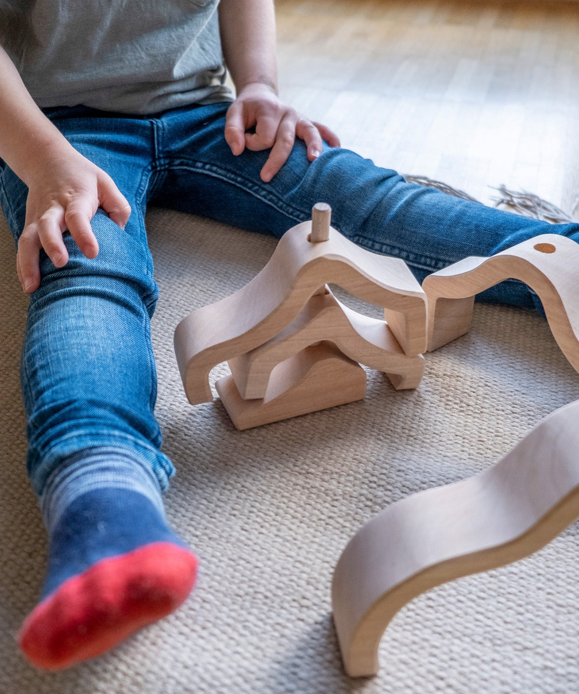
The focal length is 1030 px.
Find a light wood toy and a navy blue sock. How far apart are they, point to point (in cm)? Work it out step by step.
Light wood toy: pixel (306, 329), depth ≈ 81.0 cm
Navy blue sock: pixel (104, 560), depth ≈ 63.9 cm
Difference across the image ≈ 19.4 cm
Depth difference = 81.0 - 63.9 = 17.1 cm
Total distance = √(difference across the image² + depth difference²) = √(19.4² + 17.1²) = 25.9 cm
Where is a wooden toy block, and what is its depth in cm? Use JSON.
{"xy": [293, 295], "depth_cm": 77.2}
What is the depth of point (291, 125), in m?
1.059
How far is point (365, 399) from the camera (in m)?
0.896
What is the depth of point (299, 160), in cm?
104.7
